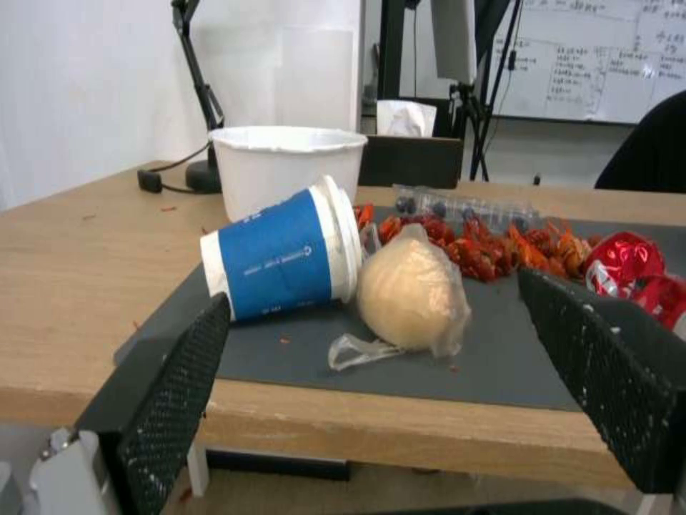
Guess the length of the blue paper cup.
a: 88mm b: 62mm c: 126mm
c
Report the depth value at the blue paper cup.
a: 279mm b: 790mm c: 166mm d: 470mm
a
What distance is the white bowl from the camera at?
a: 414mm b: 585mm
a
